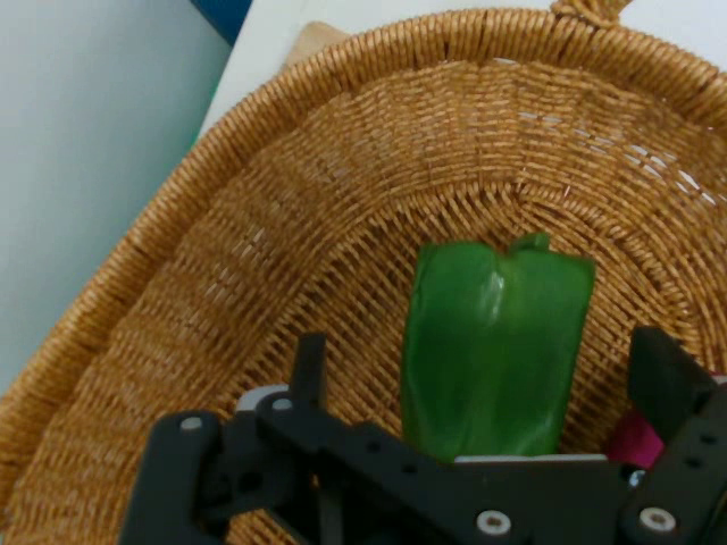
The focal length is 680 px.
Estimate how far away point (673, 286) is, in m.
0.277
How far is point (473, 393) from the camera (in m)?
0.224
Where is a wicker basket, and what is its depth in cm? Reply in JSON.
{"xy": [227, 260], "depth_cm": 29.0}
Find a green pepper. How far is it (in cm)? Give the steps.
Pixel: (496, 345)
Opposite edges: (404, 330), (575, 361)
Size in the image = √((575 - 404)² + (361 - 330)²) = 174 px
Actual size ≈ 5.6 cm
Depth = focal length · actual size / size in the image = 680 · 5.6 / 174 = 21.9 cm
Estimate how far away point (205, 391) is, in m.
0.304
